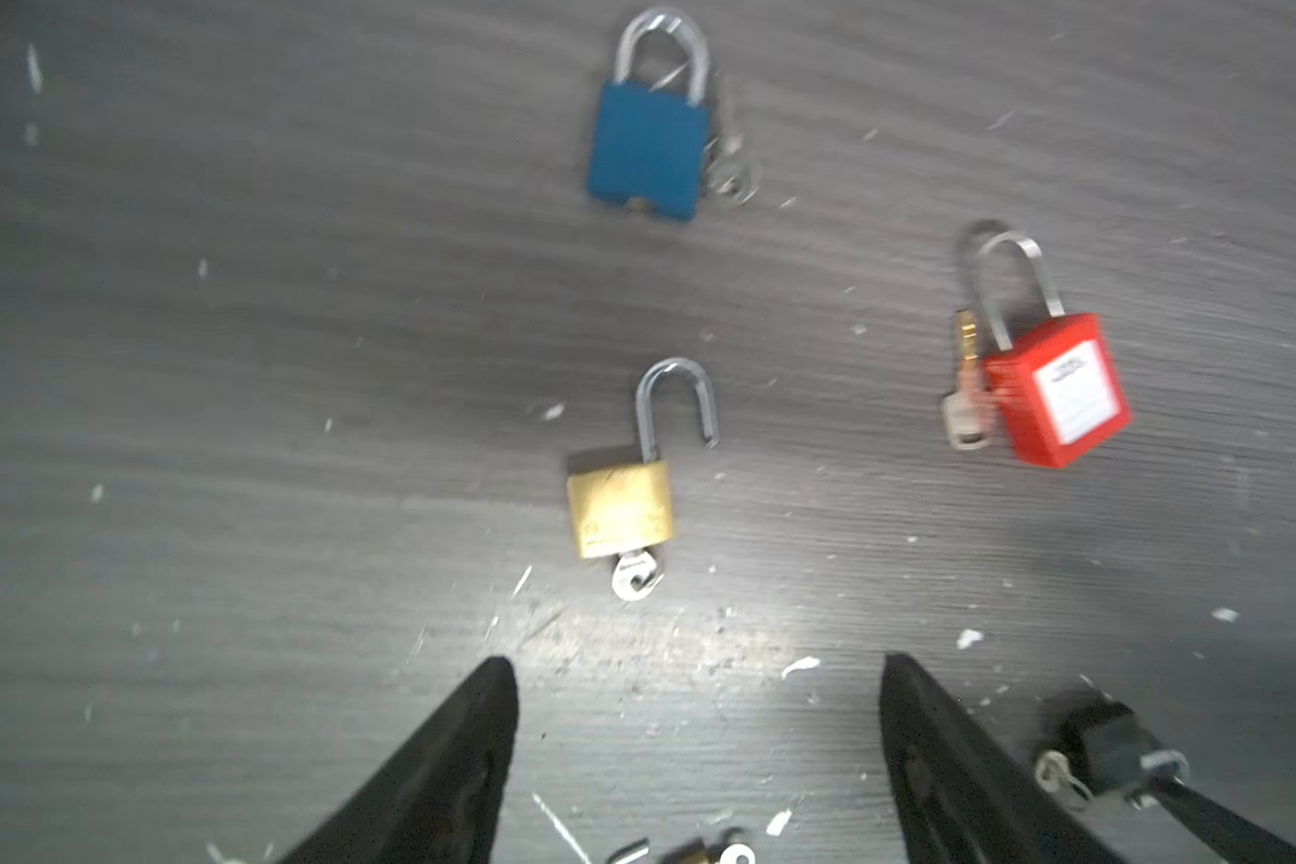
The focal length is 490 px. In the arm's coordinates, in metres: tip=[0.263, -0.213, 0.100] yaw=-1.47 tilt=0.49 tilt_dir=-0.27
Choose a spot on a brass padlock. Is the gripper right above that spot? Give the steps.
Brass padlock: at (623, 509)
Going straight down, the gripper lands at: (642, 550)
Error right in the picture: about -0.007 m
Error up in the picture: about 0.017 m
Picture right, in the arm's axes = (cos(yaw), sin(yaw)) = (cos(-1.47), sin(-1.47)) = (0.101, -0.995)
Picture up, in the arm's axes = (-sin(yaw), cos(yaw)) = (0.995, 0.101)
Move = error right * picture right + error up * picture up = -0.007 * (0.101, -0.995) + 0.017 * (0.995, 0.101) = (0.016, 0.009) m
New position = tip + move = (0.263, -0.213) + (0.016, 0.009) = (0.279, -0.204) m
Distance to move = sqrt(0.016^2 + 0.009^2) = 0.018 m
Lined up (within 0.02 m)? 0.018 < 0.02, so yes
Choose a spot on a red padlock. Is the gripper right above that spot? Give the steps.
Red padlock: at (1052, 375)
Going straight down, the gripper lands at: (642, 550)
Error right in the picture: about 0.155 m
Error up in the picture: about 0.060 m
Picture right, in the arm's axes = (cos(yaw), sin(yaw)) = (cos(-1.47), sin(-1.47)) = (0.101, -0.995)
Picture up, in the arm's axes = (-sin(yaw), cos(yaw)) = (0.995, 0.101)
Move = error right * picture right + error up * picture up = 0.155 * (0.101, -0.995) + 0.060 * (0.995, 0.101) = (0.075, -0.148) m
New position = tip + move = (0.263, -0.213) + (0.075, -0.148) = (0.338, -0.361) m
Distance to move = sqrt(0.075^2 + (-0.148)^2) = 0.166 m
Lined up (within 0.02 m)? 0.166 >= 0.02, so no
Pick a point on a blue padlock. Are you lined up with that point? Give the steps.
Blue padlock: at (652, 124)
Going straight down, the gripper lands at: (642, 550)
Error right in the picture: about 0.003 m
Error up in the picture: about 0.138 m
Picture right, in the arm's axes = (cos(yaw), sin(yaw)) = (cos(-1.47), sin(-1.47)) = (0.101, -0.995)
Picture up, in the arm's axes = (-sin(yaw), cos(yaw)) = (0.995, 0.101)
Move = error right * picture right + error up * picture up = 0.003 * (0.101, -0.995) + 0.138 * (0.995, 0.101) = (0.138, 0.011) m
New position = tip + move = (0.263, -0.213) + (0.138, 0.011) = (0.401, -0.202) m
Distance to move = sqrt(0.138^2 + 0.011^2) = 0.138 m
Lined up (within 0.02 m)? 0.138 >= 0.02, so no
